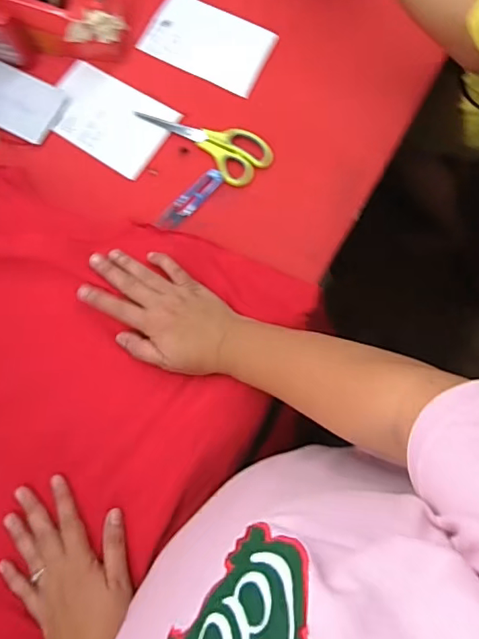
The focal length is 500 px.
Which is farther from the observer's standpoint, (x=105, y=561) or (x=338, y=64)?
(x=338, y=64)

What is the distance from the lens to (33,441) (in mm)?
588

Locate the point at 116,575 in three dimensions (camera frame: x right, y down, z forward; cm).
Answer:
(-11.8, 23.6, 54.4)

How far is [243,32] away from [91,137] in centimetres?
26.0

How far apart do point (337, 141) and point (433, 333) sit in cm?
89.5

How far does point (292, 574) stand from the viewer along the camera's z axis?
241 mm

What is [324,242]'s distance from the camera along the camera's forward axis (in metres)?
0.615

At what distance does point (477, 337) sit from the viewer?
1.406 m

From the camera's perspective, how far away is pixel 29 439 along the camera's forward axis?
0.588 metres

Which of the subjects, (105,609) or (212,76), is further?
(212,76)

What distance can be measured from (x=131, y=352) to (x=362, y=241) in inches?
34.40

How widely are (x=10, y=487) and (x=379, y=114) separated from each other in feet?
1.989

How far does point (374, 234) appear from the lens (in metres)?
1.277

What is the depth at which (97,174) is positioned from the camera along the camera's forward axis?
0.638m

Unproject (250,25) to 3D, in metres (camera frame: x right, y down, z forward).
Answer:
(0.015, -0.424, 0.650)

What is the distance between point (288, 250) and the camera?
2.028 feet

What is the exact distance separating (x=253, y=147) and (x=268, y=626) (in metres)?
0.525

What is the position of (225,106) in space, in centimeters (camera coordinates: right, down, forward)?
(-2.0, -29.3, 63.6)

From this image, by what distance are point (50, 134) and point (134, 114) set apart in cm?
11.4

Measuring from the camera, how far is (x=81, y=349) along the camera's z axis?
1.876 ft
